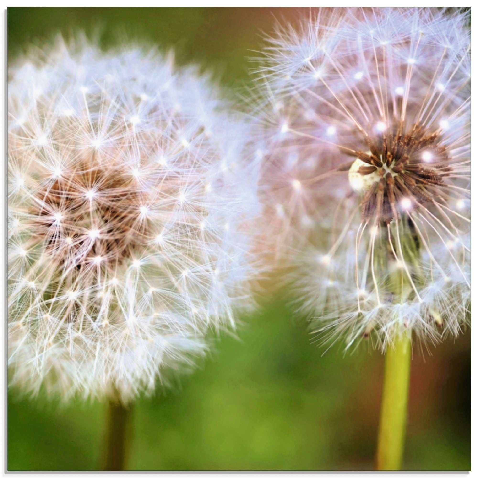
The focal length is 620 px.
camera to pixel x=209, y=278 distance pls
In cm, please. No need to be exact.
The depth is 8 cm.
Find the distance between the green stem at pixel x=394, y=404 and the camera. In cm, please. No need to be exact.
Roughly 8 cm from the viewpoint.
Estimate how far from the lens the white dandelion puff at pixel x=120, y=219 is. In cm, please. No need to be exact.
Around 8 cm.
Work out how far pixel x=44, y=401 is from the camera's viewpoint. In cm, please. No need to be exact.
Looks like 8 cm.
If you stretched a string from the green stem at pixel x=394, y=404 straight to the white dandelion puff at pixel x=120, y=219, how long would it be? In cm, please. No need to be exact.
Close to 4 cm.
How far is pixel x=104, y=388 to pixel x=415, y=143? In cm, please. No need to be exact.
Just about 5 cm.
